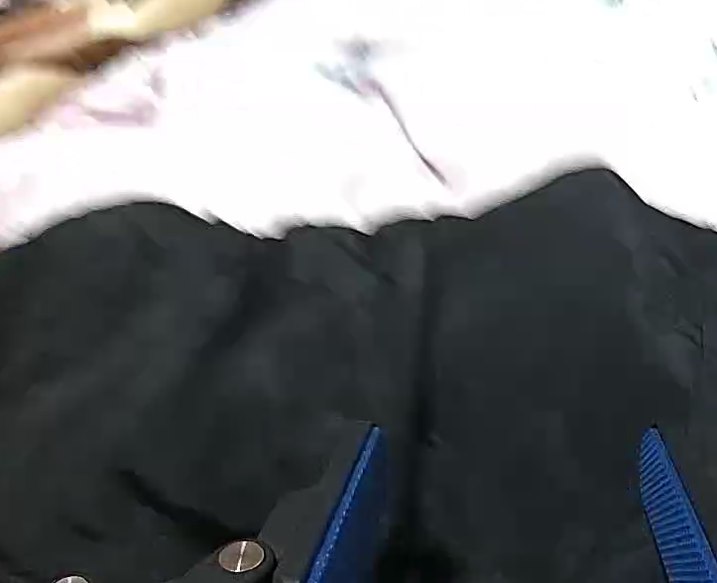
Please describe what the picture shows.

The picture shows a gripper positioned over a dark piece of fabric, which lies on a pale surface with faint patterned markings.

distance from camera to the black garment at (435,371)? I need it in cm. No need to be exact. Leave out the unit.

17

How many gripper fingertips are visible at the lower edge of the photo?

Two fingertips.

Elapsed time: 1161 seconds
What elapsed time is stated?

1161 seconds.

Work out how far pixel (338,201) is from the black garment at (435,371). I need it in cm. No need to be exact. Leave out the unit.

21

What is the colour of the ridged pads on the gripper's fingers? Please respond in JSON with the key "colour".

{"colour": "blue"}

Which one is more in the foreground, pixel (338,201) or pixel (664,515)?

pixel (664,515)

